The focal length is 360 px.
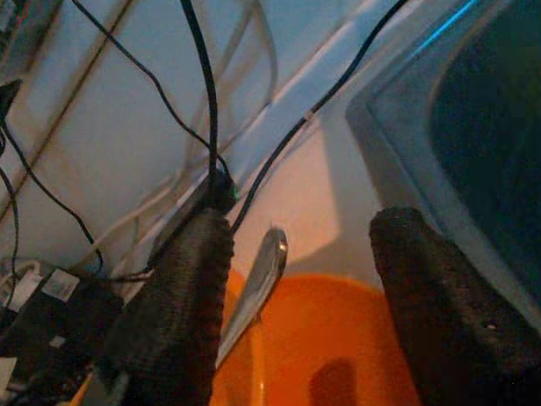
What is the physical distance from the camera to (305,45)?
33.7cm

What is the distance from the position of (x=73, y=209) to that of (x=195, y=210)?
17.5 centimetres

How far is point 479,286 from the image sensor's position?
67mm

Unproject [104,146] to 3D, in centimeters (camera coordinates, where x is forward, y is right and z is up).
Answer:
(38.7, -18.1, 6.2)

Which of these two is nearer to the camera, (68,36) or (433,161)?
(433,161)

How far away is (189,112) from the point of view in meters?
0.361

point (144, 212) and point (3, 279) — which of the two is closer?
point (144, 212)

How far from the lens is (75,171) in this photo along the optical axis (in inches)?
16.07

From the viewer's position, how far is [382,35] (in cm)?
32.1

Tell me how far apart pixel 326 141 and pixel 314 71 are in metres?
0.089

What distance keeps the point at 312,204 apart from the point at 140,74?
21.2 cm

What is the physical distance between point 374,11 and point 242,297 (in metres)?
0.309

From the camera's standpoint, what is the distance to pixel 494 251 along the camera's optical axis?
139 millimetres

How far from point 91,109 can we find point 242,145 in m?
0.158

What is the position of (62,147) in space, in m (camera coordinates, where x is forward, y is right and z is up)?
(0.387, -0.227, 0.061)

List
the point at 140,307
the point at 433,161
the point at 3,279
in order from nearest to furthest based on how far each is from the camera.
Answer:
the point at 140,307, the point at 433,161, the point at 3,279

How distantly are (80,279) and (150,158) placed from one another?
0.708ft

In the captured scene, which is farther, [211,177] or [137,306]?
[211,177]

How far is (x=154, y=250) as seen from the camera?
0.424 m

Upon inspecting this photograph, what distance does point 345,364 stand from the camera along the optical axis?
146mm

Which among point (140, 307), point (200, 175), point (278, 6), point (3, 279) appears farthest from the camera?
point (3, 279)

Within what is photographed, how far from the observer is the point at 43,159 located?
39.8 centimetres

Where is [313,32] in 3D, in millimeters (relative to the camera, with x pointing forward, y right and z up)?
(330, 41, 161)
